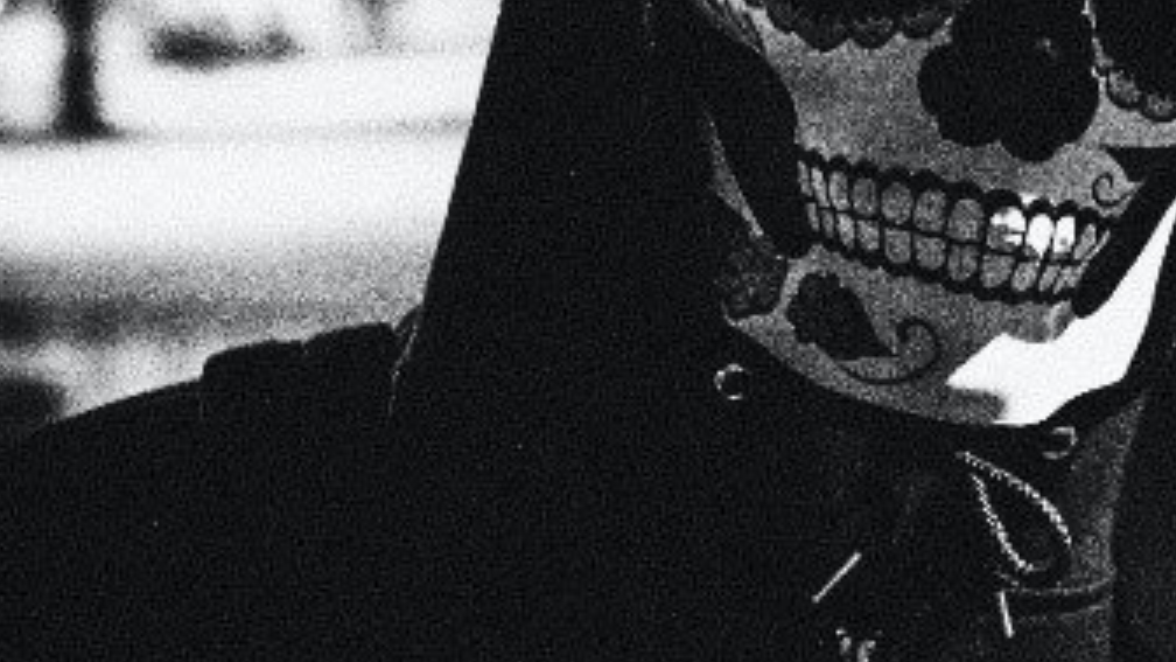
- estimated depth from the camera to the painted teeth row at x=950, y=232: 33.4 in
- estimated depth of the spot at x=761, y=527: 33.5 in
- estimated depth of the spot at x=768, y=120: 33.8 in
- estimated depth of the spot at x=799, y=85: 33.6 in
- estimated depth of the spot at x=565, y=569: 33.1 in
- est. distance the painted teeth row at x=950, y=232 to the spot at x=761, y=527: 3.4 in
